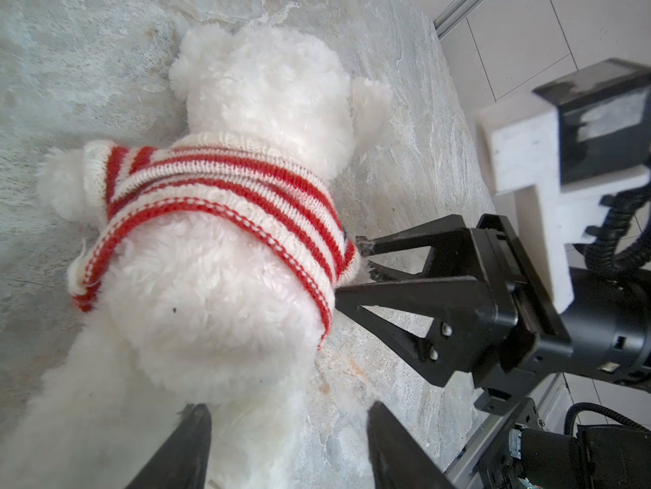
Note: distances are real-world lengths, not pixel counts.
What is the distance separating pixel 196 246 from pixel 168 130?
14.7cm

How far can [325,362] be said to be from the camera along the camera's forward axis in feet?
0.793

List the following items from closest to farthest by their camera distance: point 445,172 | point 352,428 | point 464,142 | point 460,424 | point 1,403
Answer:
1. point 1,403
2. point 352,428
3. point 460,424
4. point 445,172
5. point 464,142

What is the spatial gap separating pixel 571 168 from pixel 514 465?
422 millimetres

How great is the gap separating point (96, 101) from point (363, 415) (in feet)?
1.047

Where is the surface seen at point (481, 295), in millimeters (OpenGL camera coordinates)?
(72, -23, -139)

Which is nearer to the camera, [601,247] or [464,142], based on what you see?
[601,247]

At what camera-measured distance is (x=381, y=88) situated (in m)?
0.191

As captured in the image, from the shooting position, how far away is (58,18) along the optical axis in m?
0.170

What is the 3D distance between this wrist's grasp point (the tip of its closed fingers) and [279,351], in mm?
26

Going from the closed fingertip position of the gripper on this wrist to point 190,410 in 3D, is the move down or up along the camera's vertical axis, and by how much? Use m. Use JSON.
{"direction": "down", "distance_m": 0.025}

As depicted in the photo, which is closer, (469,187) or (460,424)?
(460,424)

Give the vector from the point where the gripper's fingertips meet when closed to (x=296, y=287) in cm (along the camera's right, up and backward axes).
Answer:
(0.1, 3.8, -2.7)

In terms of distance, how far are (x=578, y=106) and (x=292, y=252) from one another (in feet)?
0.369

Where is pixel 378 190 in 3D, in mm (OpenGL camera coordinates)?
(64, 63, -368)

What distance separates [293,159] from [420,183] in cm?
34.8

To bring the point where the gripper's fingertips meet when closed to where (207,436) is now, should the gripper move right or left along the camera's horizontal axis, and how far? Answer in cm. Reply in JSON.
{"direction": "left", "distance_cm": 2.5}

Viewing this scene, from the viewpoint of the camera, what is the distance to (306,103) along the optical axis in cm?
16.1

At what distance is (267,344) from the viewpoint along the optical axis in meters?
0.108

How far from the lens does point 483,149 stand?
125mm

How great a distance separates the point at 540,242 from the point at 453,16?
2.554 feet

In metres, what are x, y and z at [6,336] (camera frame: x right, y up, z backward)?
(-0.161, -0.043, -0.114)

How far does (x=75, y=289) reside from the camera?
106 mm

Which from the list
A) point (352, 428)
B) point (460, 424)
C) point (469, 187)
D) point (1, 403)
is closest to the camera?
point (1, 403)

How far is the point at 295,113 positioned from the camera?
0.513ft

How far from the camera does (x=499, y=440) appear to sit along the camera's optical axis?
386 millimetres
